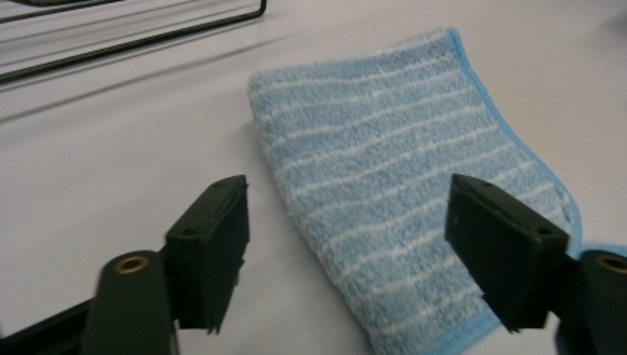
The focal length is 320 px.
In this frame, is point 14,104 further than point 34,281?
Yes

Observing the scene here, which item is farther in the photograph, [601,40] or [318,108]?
[601,40]

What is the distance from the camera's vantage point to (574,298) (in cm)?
6.3

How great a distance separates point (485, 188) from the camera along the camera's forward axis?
0.297 ft

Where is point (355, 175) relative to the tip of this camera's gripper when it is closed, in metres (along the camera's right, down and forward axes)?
(0.013, -0.009, 0.058)

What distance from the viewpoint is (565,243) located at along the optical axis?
0.07 meters

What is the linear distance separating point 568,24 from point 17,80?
0.43 metres

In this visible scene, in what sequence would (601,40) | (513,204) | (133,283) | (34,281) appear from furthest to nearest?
1. (601,40)
2. (34,281)
3. (513,204)
4. (133,283)

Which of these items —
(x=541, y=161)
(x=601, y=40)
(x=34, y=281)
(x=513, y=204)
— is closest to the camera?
(x=513, y=204)

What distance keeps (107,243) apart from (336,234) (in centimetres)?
10.5

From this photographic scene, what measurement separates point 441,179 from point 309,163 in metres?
0.08

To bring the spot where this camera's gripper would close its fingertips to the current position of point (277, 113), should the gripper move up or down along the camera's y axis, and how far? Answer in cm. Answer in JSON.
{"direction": "up", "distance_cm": 4.2}

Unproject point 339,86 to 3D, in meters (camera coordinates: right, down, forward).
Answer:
(0.015, -0.054, 0.189)

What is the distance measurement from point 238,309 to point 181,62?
0.500 feet

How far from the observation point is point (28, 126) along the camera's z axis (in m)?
0.17

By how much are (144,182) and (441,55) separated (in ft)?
0.65

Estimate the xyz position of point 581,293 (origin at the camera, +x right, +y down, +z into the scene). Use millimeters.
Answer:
(51, 22, 61)

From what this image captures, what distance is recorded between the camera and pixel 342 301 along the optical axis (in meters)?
0.15

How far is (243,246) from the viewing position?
95 mm

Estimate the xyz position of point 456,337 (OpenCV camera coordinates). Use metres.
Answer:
(0.065, 0.074, 0.147)

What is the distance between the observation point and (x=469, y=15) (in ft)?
0.91

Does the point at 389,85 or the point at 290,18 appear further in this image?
the point at 290,18

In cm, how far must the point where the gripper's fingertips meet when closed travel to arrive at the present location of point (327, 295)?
5.9

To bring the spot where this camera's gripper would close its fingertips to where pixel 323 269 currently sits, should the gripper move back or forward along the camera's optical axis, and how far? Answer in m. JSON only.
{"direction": "forward", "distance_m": 0.042}

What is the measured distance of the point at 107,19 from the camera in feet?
0.68

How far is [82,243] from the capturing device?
0.470ft
